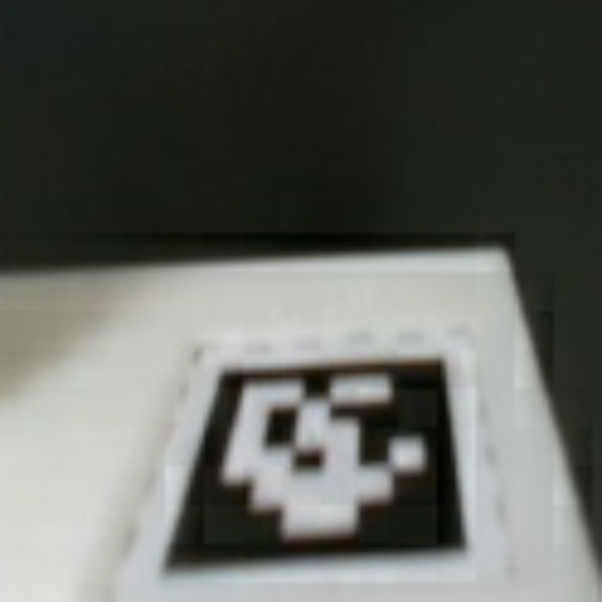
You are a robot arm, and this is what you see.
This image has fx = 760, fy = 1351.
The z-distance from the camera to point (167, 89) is 0.130 m.
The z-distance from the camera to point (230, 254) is 0.136 m.
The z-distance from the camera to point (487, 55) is 0.124 m.
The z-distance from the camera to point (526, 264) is 0.130 m.
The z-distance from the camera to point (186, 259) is 0.136 m.
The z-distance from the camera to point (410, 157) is 0.129 m.
